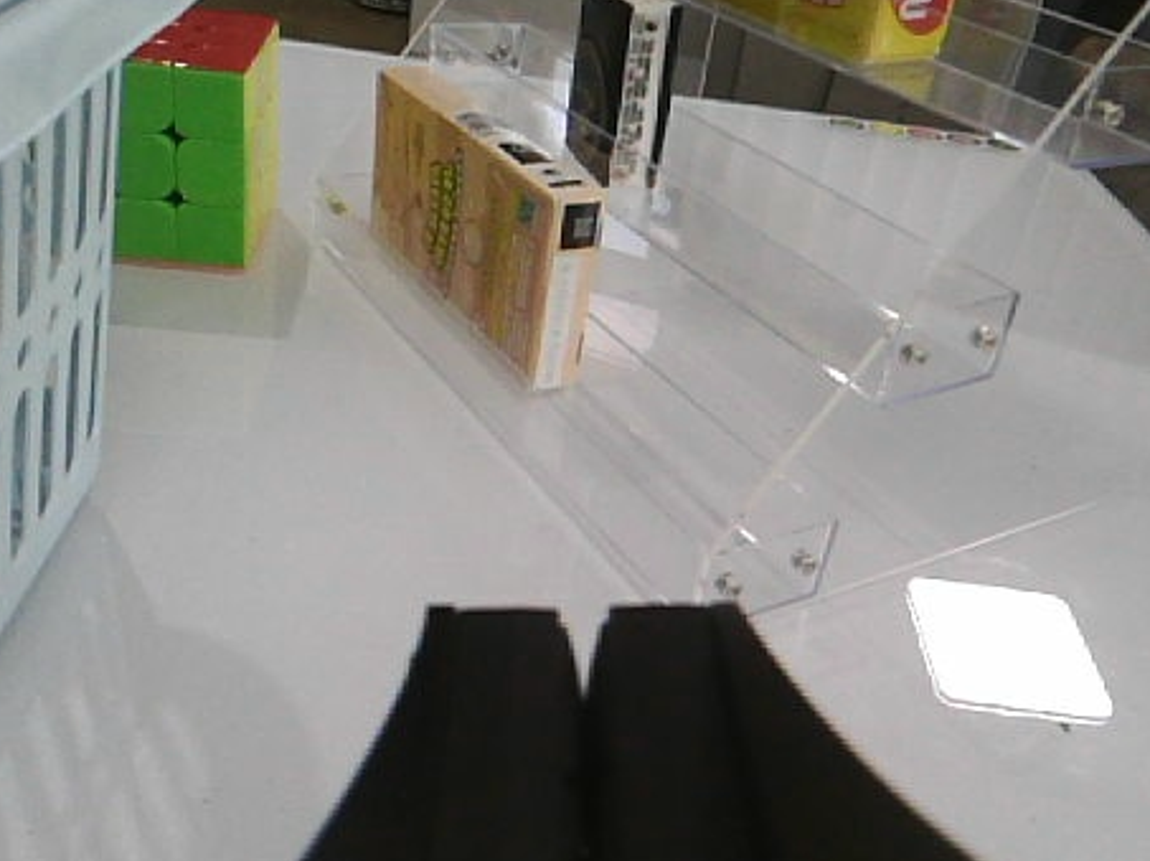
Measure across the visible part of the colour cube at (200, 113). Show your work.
Actual size ≈ 11.8 cm
Endpoints: (193, 263), (206, 9)
Apparent size = √((206 - 193)² + (263 - 9)²) = 254 px
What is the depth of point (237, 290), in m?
0.544
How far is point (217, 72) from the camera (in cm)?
51.2
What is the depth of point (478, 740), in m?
0.091
